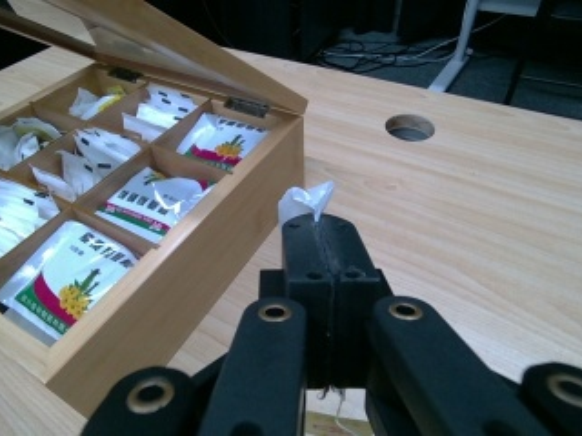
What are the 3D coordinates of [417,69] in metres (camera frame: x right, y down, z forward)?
(0.596, -0.700, 1.876)

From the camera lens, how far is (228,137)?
28.9 centimetres

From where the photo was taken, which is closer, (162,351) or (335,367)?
(335,367)

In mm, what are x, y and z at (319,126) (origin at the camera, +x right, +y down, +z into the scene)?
(29, -97, 417)

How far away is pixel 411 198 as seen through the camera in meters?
0.337

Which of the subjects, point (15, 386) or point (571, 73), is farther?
point (571, 73)

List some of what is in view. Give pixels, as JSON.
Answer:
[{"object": "little white paper tag", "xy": [302, 198]}]

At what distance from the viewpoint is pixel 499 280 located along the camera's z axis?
279 millimetres

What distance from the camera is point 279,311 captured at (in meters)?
0.072

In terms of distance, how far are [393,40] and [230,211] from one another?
2156 mm

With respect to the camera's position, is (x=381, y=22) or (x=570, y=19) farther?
(x=381, y=22)

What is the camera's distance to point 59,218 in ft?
0.753

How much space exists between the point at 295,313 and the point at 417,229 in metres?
0.262

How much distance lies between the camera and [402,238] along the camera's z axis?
1.007 feet

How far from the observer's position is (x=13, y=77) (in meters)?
0.523

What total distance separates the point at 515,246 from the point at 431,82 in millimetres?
1686

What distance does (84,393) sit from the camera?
0.183m
